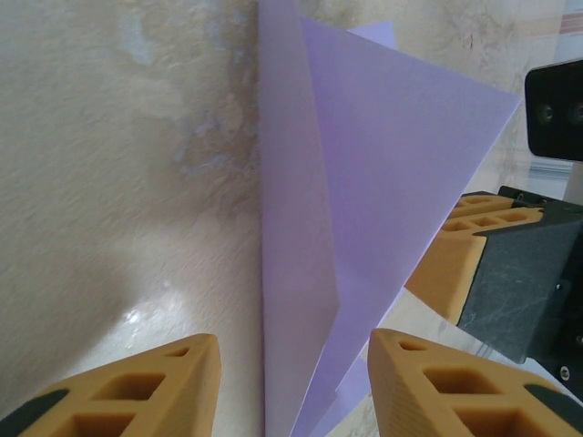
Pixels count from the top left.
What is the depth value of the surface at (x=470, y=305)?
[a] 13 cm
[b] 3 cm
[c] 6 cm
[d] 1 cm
a
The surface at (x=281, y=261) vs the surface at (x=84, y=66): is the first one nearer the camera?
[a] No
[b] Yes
a
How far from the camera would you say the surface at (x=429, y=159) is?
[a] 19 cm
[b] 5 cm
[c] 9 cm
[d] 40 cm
c
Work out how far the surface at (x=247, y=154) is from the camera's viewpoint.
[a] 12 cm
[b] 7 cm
a
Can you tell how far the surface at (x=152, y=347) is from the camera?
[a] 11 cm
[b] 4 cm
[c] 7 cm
a
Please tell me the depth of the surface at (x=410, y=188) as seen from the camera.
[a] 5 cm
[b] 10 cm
b
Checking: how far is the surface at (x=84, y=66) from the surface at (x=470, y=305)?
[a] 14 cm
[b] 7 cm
a
